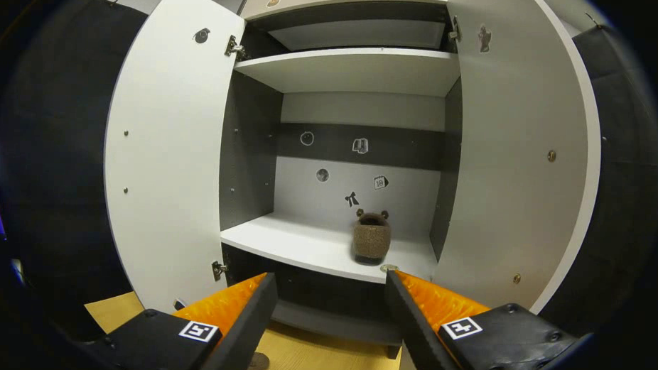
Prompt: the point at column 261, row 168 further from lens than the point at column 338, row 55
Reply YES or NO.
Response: YES

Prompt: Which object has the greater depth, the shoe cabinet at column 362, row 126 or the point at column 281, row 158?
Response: the point at column 281, row 158

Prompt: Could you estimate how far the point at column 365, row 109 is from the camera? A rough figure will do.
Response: 61 centimeters

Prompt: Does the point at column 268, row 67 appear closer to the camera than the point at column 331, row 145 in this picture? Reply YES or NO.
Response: YES

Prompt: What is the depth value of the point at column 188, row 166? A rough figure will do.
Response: 38 centimeters

